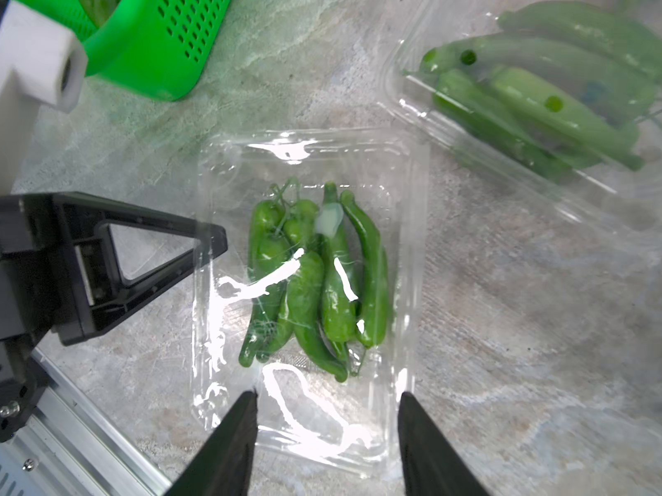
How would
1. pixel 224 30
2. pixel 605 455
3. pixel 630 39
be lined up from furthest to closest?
pixel 224 30 → pixel 605 455 → pixel 630 39

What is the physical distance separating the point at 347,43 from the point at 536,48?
136 millimetres

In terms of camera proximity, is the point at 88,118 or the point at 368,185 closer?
the point at 368,185

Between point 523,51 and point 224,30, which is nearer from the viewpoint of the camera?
point 523,51

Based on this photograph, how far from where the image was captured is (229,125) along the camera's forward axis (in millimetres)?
245

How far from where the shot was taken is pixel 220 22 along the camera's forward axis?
0.804 ft

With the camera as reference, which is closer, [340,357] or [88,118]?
[340,357]

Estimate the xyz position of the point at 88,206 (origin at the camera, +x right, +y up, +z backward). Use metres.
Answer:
(-0.113, 0.018, -0.130)

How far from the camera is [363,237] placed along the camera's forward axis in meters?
0.189

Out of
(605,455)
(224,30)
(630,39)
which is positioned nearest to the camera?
(630,39)

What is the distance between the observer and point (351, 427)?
21.4 cm

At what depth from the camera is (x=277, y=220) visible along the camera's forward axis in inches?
7.28

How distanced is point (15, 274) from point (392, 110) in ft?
0.764

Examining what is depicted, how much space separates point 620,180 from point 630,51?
76 millimetres

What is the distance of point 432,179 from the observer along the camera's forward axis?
215mm

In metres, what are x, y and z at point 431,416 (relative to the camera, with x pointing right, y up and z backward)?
(0.075, -0.117, -0.206)

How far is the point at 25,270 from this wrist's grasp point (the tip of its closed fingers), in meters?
0.127

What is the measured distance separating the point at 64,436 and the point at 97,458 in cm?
3.8

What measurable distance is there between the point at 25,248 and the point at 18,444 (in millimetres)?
296

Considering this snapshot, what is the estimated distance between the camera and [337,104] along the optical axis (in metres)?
0.230

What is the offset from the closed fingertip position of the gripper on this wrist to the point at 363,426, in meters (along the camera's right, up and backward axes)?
(0.024, -0.077, -0.118)

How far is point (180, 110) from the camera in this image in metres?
0.253

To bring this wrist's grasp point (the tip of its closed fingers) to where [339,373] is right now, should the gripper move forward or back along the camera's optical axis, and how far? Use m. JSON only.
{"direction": "forward", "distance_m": 0.100}

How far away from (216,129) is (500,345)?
281 millimetres

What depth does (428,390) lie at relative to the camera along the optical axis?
20.7 centimetres

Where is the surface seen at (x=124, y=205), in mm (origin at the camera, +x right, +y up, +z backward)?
(-105, 20, -142)

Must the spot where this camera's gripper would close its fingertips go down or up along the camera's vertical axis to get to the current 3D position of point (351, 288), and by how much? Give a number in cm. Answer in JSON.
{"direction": "up", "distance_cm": 2.6}
